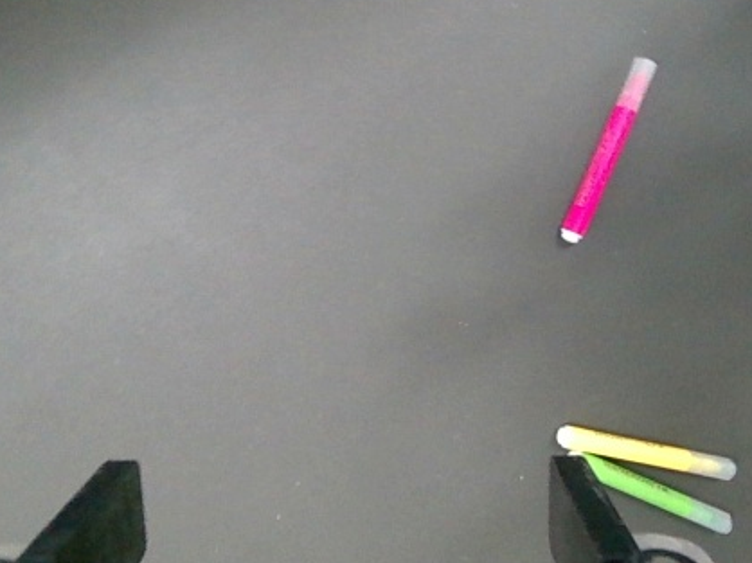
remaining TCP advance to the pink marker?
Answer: 0.327 m
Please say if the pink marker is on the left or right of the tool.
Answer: Right
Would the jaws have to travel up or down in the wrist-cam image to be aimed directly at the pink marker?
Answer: Up
